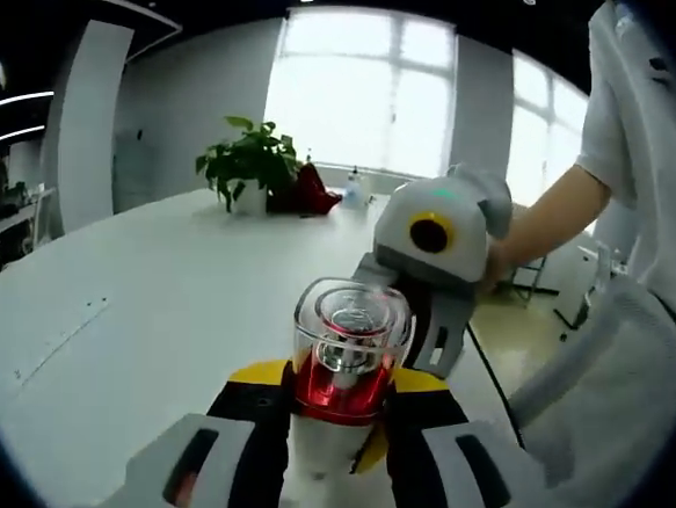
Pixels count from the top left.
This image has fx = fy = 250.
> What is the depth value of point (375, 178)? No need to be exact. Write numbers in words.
Seven feet
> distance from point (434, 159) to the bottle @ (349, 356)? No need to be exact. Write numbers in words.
Eight feet
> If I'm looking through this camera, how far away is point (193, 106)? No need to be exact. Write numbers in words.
Seven feet
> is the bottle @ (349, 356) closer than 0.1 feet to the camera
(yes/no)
No
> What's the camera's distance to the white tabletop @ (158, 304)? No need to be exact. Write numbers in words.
One foot
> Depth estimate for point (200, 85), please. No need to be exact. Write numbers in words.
Six feet
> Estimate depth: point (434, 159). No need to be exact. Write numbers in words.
Seven feet
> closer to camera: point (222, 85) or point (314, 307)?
Point (314, 307)
